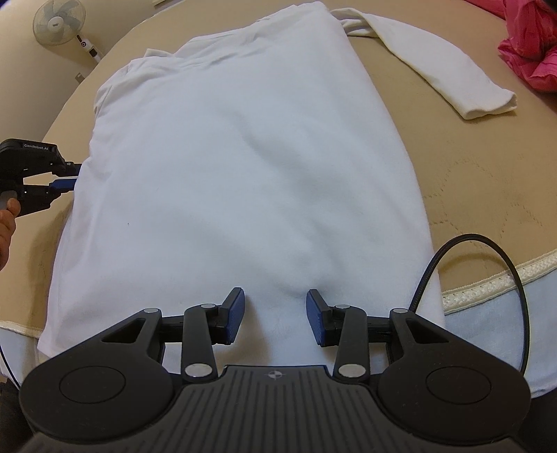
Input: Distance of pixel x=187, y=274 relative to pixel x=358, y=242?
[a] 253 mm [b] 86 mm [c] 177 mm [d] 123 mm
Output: d
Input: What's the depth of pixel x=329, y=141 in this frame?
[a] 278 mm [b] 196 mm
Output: b
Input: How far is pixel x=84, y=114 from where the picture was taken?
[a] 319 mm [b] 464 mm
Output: b
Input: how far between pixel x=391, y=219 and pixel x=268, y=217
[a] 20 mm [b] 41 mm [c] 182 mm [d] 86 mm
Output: d
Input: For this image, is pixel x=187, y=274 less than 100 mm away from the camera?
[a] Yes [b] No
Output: b
